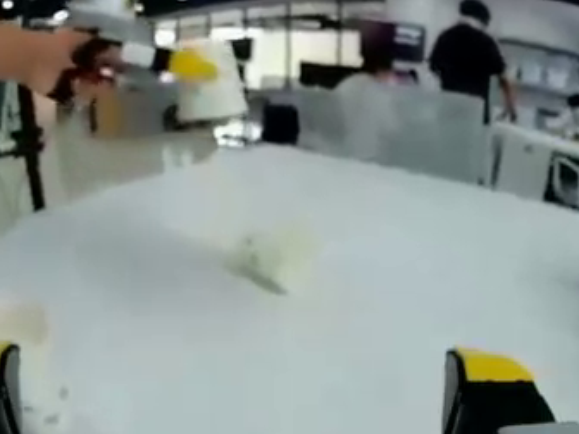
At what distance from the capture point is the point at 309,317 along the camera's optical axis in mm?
415

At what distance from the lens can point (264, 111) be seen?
468.6 cm

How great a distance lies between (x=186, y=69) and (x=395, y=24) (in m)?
2.918

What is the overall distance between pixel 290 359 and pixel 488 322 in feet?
0.853

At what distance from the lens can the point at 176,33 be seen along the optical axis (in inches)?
213.36

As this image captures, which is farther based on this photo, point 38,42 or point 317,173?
point 317,173

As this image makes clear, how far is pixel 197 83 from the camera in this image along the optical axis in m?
0.342

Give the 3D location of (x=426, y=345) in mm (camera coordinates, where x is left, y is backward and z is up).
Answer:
(-157, -372, -143)

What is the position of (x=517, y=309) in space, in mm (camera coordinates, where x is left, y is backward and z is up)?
(-325, -430, -132)

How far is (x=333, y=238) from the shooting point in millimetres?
616

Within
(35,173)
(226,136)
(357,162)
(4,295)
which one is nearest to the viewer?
(4,295)

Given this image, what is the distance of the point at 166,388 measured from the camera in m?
0.294

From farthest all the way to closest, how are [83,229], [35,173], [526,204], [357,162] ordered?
[357,162] > [526,204] > [35,173] > [83,229]

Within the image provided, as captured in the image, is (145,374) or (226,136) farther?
(226,136)

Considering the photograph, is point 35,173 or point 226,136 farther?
point 226,136

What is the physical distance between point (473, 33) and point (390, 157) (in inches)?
61.32

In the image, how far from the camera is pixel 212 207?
2.336 ft

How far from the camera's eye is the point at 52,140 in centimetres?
473.1

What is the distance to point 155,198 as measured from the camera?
2.427 ft

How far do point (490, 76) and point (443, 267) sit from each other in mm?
2000

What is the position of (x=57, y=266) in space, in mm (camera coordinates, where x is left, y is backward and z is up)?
(334, -453, -78)

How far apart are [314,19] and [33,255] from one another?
5.787 metres

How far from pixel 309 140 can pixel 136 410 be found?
2.225 metres
